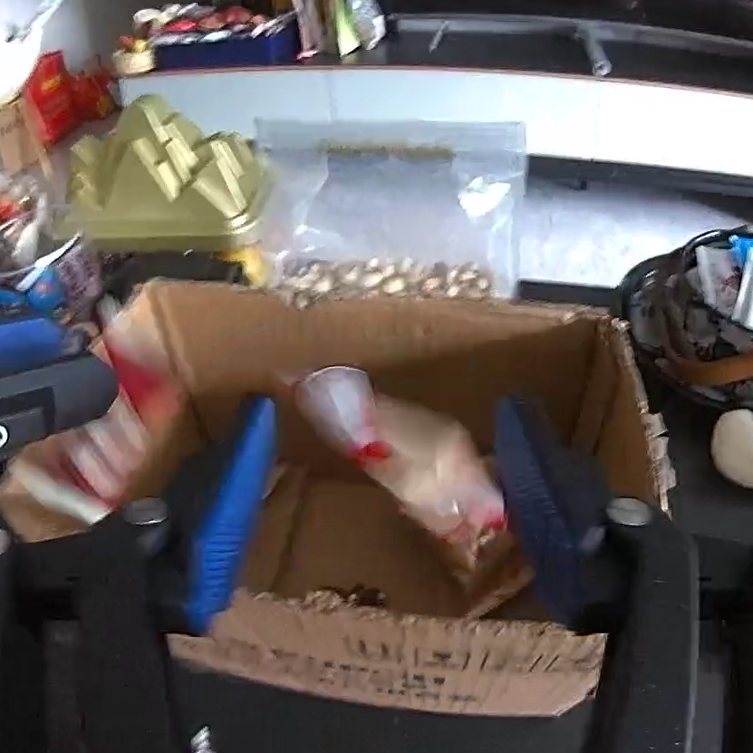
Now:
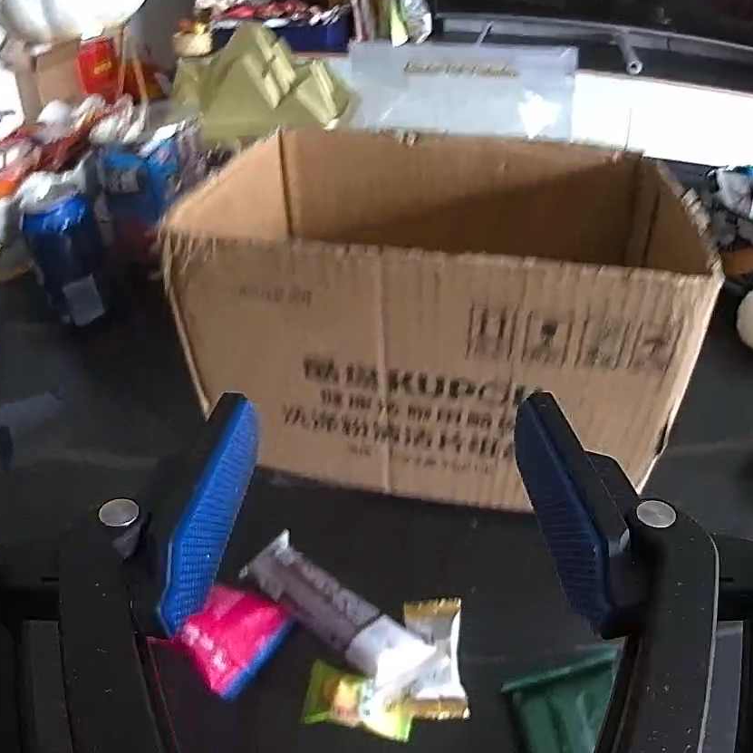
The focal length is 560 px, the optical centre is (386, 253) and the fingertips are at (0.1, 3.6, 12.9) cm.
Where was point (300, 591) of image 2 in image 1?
out of view
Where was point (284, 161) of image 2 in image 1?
[162, 319]
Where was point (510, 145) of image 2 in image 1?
[430, 304]
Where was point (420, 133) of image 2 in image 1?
[315, 294]
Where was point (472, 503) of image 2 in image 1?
[391, 705]
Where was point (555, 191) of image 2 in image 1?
[493, 356]
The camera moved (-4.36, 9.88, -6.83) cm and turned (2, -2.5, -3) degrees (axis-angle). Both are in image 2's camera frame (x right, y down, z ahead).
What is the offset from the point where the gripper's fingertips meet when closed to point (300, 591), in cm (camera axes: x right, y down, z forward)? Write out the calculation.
Same point in image 1: out of view, so can't triangulate
Depth by eye ≈ 21.9 cm
Right of the camera ≈ -3.9 cm
Down from the camera ≈ 15.4 cm
Offset = (right, down, depth) − fingertips = (-3.9, 15.4, 21.9) − (0.1, 3.6, 12.9) = (-4.0, 11.8, 9.0) cm
Between the fingers? no
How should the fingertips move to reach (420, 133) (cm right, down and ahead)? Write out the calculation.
Same point in image 1: (315, 294)
Lens distortion: small
With the camera's turn undone = (315, 294) rotated by (-2, 2.5, 3) degrees = (337, 310)
Disparity in y = 310 − 133 = 177 px
Pixels from centre = 310 − 253 = 57 px
Depth = (focal length × move down − pixels from centre × move ahead) ÷ disparity = (560 × 9.88 − 57 × (-6.83)) ÷ 177 = (5532.8 − (-389.31)) ÷ 177 = 5922.11 ÷ 177 = 33.5 cm
Right of the camera ≈ 2.1 cm
Down from the camera ≈ -7.3 cm
Offset = (right, down, depth) − fingertips = (2.1, -7.3, 33.5) − (0.1, 3.6, 12.9) = (2.0, -10.9, 20.6) cm
Between the fingers? no
